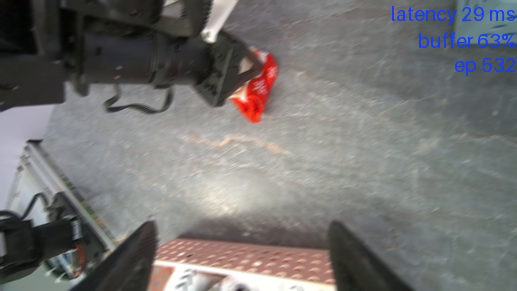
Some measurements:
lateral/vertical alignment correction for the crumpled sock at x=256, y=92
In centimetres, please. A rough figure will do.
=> right: 2 centimeters, up: 1 centimeter
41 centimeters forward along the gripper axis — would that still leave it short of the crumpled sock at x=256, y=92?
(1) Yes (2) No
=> 2
